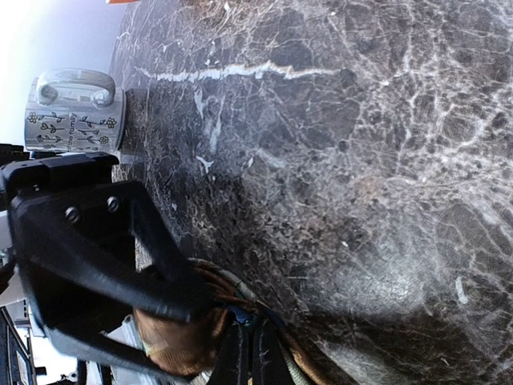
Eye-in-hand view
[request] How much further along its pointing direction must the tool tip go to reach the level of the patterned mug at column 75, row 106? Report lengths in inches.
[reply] 7.8 in
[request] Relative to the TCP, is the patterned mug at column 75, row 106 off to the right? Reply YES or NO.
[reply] NO
